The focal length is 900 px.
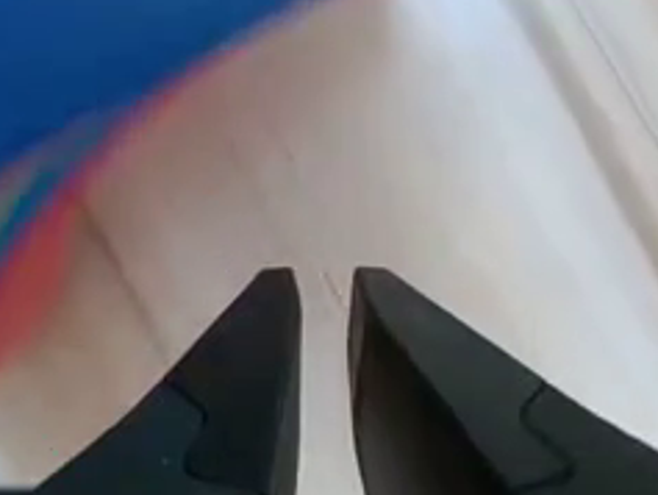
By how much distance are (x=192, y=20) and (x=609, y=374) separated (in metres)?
0.10

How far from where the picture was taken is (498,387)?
0.257ft

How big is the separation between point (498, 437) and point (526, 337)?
8.4 centimetres

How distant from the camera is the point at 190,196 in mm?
151

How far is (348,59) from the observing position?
0.15 metres

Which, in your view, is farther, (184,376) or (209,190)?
(209,190)

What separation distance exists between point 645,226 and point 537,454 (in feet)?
0.30

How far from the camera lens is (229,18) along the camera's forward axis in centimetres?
8.7

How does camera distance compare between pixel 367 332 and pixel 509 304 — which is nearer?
pixel 367 332

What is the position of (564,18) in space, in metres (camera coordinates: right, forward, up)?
(0.037, 0.145, 0.037)

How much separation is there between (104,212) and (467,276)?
0.06m

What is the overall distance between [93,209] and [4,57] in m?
0.07

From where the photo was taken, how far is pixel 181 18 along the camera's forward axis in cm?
8.6

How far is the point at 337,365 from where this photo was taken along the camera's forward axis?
15.3cm

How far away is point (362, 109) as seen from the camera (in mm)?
148

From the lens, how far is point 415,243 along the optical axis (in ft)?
0.49

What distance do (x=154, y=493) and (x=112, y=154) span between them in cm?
9.9

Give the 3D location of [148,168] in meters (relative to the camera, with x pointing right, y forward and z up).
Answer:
(-0.030, 0.150, 0.013)

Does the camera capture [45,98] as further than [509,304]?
No

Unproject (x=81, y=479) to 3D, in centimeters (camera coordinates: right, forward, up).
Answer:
(-1.6, 6.1, -1.5)

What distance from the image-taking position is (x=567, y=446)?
0.226ft
